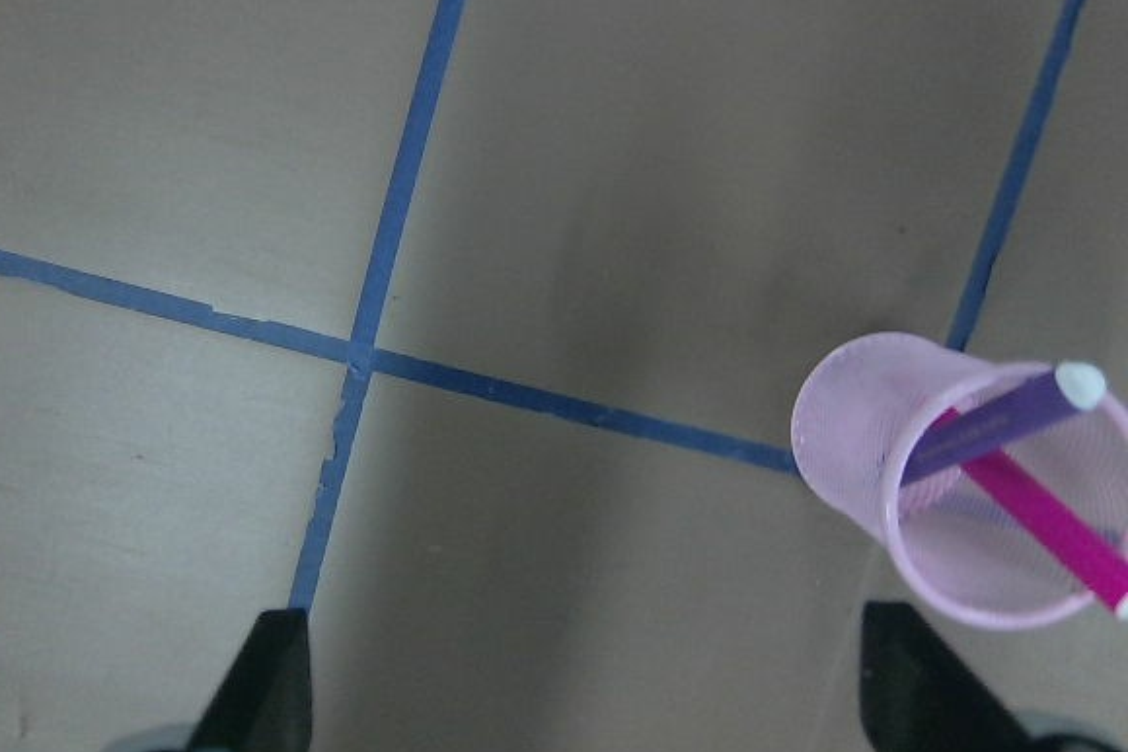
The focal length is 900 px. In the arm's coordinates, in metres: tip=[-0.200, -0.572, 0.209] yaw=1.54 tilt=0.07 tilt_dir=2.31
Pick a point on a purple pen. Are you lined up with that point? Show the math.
Purple pen: at (1064, 392)
Where the gripper would land: (517, 403)
Gap right in the image: about 0.160 m
Gap up in the image: about 0.019 m
Image right, in the arm's axes = (cos(yaw), sin(yaw)) = (cos(1.54), sin(1.54)) = (0.031, 1.000)
Image up, in the arm's axes = (-sin(yaw), cos(yaw)) = (-1.000, 0.031)
Move = gap right * image right + gap up * image up = 0.160 * (0.031, 1.000) + 0.019 * (-1.000, 0.031) = (-0.014, 0.161) m
Target = tip + move = (-0.200, -0.572) + (-0.014, 0.161) = (-0.214, -0.411) m
Distance to move = sqrt((-0.014)^2 + 0.161^2) = 0.162 m
Lined up (within 0.02 m)? 0.162 >= 0.02, so no
